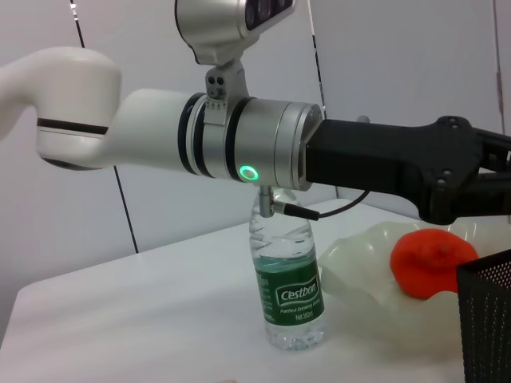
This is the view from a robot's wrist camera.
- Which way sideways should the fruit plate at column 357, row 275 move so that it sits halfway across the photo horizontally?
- Left
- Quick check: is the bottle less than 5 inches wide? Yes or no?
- Yes
